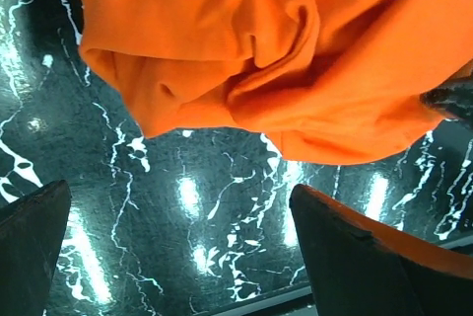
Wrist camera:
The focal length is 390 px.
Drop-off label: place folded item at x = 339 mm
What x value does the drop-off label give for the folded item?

339 mm

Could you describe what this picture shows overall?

A crumpled piece of bright orange fabric lies on a shiny, dark surface with white marble-like veins. Dark gripper fingers reach in from the lower left and lower right, and bright light reflections show on the surface.

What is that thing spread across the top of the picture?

It is a piece of orange cloth, possibly a shirt.

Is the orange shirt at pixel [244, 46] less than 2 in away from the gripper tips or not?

no

